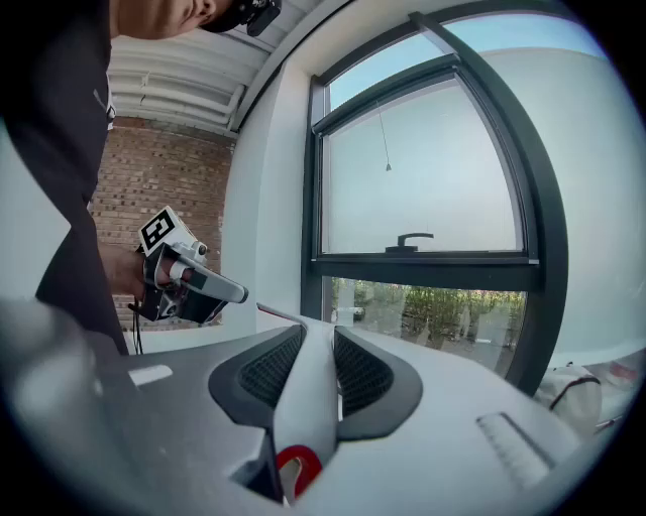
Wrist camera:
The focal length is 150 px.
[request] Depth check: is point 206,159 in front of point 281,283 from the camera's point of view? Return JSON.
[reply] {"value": false}
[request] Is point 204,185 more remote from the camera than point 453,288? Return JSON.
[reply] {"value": true}
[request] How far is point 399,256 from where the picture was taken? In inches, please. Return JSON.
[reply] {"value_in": 20.6}
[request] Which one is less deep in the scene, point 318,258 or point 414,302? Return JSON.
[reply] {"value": "point 414,302"}
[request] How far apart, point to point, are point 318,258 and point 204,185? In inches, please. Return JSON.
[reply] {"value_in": 61.7}
